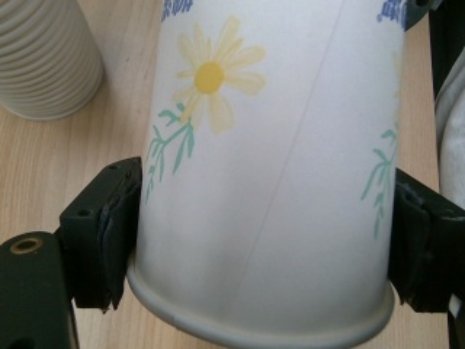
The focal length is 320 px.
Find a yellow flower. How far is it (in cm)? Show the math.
Location: (218, 61)
Opposite edges: (216, 133), (224, 25)
Span in the image = √((224 - 216)² + (133 - 25)²) = 108 px
Real span ≈ 1.9 cm
Distance from the camera = focal length × real span / span in the image = 320 × 1.9 / 108 = 5.6 cm
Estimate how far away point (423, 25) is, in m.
0.241
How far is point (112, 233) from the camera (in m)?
0.069
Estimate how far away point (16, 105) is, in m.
0.181
